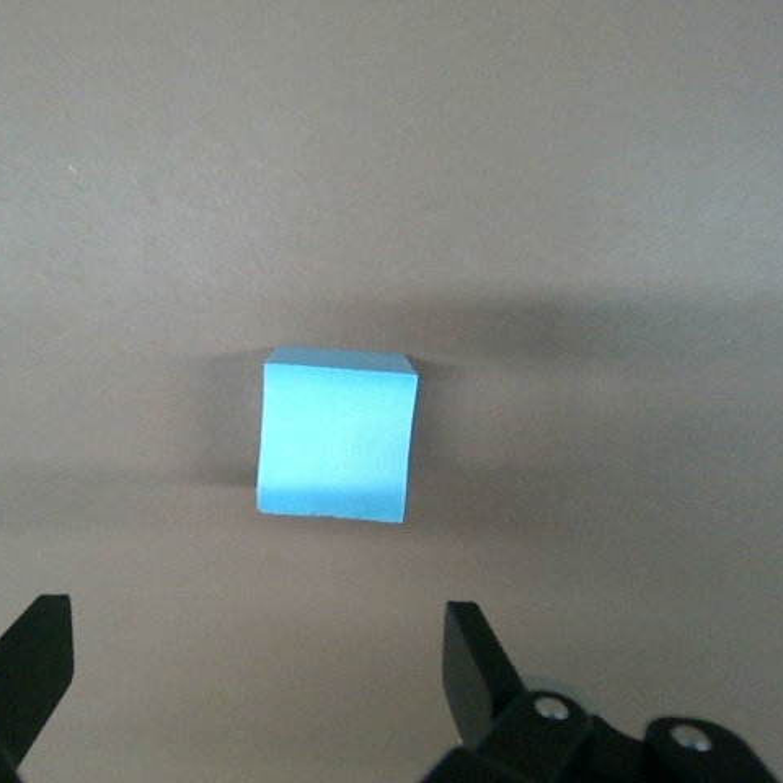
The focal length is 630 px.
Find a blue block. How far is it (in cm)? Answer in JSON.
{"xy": [338, 406], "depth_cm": 24.4}
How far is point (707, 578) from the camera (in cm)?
30.9
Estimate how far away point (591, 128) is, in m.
0.277
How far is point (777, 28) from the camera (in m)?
0.267
